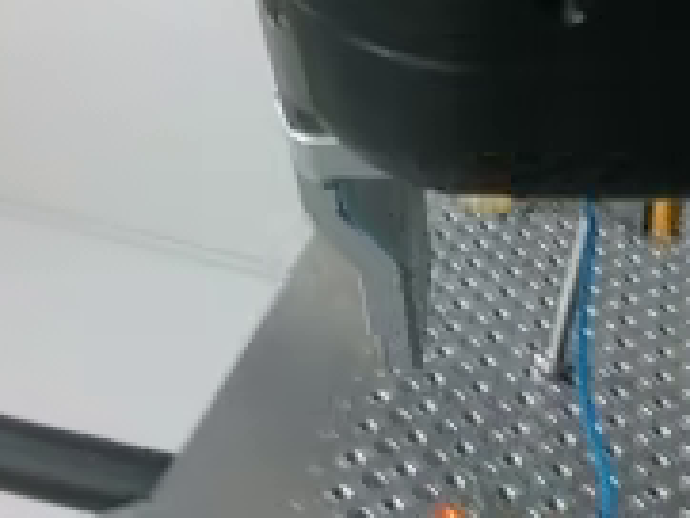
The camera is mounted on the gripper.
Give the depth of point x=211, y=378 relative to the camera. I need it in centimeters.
158.2 cm.
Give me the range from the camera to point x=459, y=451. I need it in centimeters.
46.7 cm.
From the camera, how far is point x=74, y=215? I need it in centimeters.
180.3 cm.
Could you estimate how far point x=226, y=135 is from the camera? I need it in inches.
65.4 in.
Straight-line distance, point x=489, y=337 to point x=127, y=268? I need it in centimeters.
128.5 cm.
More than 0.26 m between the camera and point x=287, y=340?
Yes.
